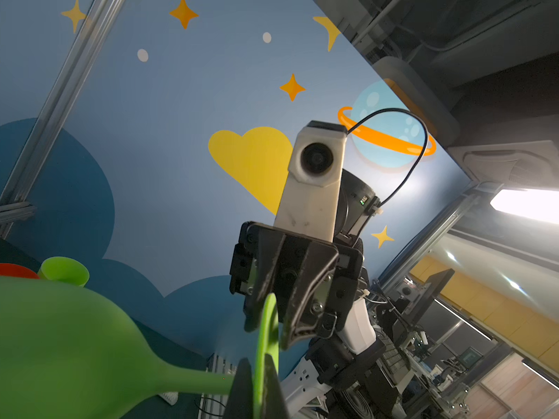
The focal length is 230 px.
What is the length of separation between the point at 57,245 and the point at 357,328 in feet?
2.687

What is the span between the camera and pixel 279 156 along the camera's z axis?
68.0cm

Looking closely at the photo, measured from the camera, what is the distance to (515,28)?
1954mm

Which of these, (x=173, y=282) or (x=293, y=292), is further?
(x=173, y=282)

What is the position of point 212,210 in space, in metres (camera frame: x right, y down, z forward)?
(-0.200, 0.005, 0.673)

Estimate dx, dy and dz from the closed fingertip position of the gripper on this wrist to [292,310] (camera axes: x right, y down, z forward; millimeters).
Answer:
(20, 3, 63)

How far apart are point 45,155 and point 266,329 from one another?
2.561ft

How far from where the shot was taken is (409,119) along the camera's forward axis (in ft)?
2.387

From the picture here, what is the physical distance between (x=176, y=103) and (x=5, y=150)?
15.80 inches

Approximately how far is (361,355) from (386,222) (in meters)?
0.427

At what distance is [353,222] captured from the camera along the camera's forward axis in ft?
0.867

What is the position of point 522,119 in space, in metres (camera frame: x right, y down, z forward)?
(2.144, -0.732, 2.477)

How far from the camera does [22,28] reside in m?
0.409

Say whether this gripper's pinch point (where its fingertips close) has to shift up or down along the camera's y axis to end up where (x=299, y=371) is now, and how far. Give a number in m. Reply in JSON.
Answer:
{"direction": "down", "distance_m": 0.264}

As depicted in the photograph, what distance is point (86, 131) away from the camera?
1.898 ft

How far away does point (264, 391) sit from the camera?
69 mm

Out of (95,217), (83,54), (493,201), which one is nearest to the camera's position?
(83,54)

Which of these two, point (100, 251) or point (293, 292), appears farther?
point (100, 251)

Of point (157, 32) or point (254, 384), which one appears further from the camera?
point (157, 32)

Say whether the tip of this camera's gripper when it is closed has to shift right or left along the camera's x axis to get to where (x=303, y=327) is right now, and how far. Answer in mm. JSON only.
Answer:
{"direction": "right", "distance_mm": 30}

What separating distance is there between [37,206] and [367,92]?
3.112ft

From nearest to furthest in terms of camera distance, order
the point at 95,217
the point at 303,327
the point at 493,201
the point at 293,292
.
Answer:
the point at 293,292, the point at 303,327, the point at 95,217, the point at 493,201

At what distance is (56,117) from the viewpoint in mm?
547

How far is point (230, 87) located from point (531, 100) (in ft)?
10.094

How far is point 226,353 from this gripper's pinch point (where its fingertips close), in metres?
0.818

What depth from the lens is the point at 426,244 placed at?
0.782 metres

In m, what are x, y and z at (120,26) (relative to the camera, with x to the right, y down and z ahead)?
(-0.377, -0.399, 0.556)
